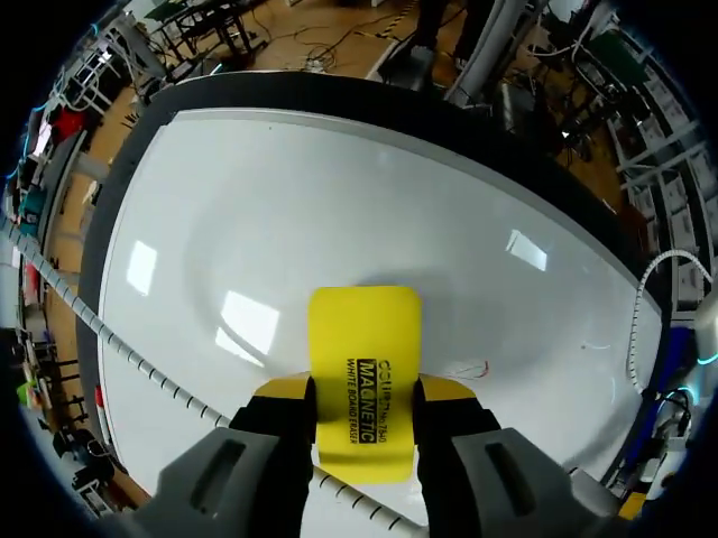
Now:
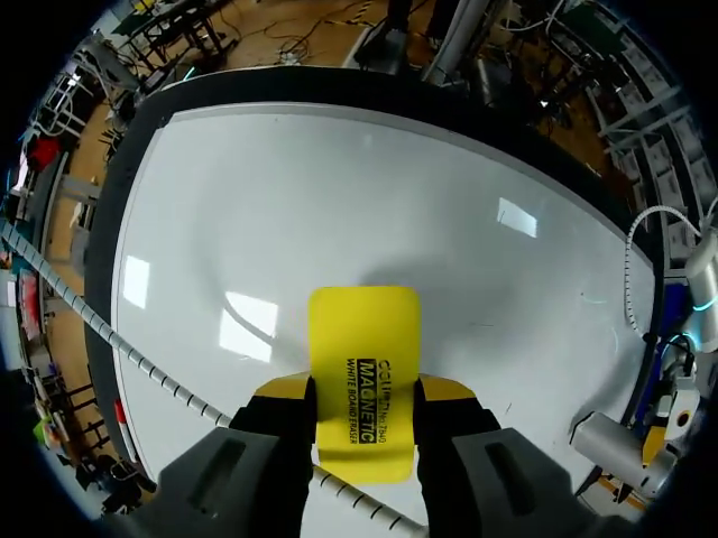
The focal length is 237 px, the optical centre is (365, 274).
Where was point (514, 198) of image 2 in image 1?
[524, 231]
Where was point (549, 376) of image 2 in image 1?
[540, 419]
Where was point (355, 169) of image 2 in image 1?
[358, 188]
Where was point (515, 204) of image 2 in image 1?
[525, 236]
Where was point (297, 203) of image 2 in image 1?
[296, 218]
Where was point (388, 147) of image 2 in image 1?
[396, 167]
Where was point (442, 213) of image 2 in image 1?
[445, 242]
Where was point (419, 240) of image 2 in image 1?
[417, 269]
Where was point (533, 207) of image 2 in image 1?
[543, 241]
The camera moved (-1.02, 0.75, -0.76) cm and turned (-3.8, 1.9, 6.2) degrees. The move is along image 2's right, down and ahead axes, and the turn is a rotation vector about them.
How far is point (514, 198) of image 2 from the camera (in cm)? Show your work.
In image 1: (524, 231)
Lens distortion: too large to triangulate
Estimated depth ≈ 17.7 cm
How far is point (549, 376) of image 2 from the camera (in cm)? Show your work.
In image 1: (540, 419)
Lens distortion: too large to triangulate
Estimated depth ≈ 17.4 cm
